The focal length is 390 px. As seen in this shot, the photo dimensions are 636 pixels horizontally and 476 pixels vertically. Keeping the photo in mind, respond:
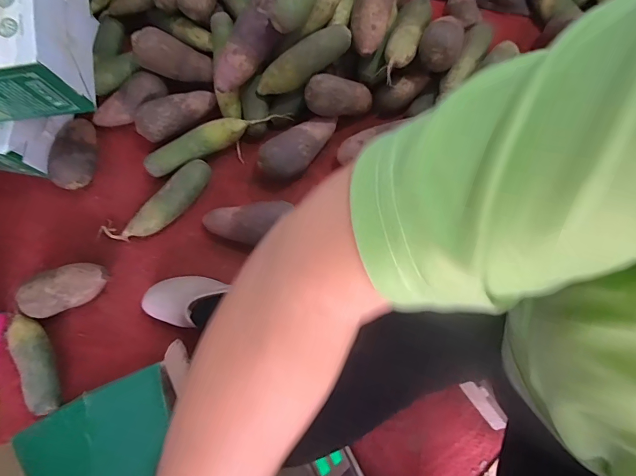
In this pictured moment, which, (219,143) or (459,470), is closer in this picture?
(459,470)

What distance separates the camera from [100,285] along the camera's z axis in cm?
69.3

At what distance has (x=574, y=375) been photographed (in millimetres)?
225

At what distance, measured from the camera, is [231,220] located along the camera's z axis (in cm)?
69.6

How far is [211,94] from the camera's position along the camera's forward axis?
80.1 centimetres

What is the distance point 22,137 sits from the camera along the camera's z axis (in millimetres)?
703

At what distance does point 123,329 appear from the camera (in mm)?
703

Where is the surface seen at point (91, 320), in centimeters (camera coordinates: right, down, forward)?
(-41.3, 15.0, 71.1)

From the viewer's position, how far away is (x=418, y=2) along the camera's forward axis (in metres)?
0.77

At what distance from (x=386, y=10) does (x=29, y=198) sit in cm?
76.7

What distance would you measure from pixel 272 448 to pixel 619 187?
0.18 metres

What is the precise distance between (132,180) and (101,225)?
10.8cm

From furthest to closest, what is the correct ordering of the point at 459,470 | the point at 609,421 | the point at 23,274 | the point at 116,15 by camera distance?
1. the point at 116,15
2. the point at 23,274
3. the point at 459,470
4. the point at 609,421

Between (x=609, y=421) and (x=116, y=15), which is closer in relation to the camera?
(x=609, y=421)

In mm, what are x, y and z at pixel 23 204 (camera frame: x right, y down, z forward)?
(-576, -66, 764)

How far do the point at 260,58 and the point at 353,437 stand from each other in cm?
66.1

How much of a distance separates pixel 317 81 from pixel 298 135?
4.02 inches

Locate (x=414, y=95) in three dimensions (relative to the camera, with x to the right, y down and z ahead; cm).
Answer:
(19.4, -28.7, 78.6)

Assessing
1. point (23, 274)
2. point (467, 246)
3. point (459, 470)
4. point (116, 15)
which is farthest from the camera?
point (116, 15)

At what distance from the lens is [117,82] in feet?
2.59

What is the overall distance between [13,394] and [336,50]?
0.83 metres

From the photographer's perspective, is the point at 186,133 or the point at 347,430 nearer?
the point at 347,430

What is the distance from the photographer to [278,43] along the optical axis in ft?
2.71
